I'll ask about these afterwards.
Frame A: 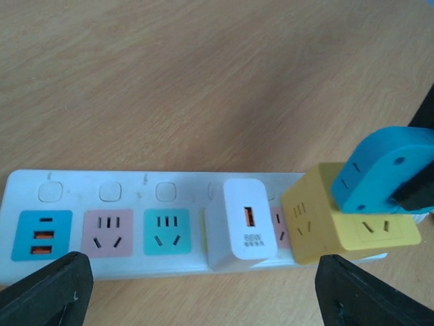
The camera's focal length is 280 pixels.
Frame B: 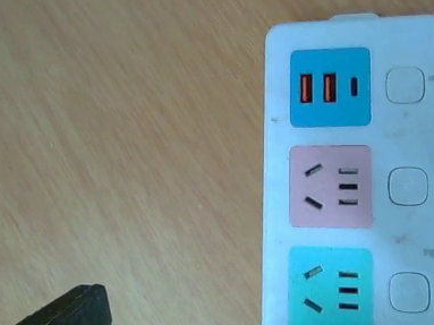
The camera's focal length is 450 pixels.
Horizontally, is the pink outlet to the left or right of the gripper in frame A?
left
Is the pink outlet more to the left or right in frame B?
right
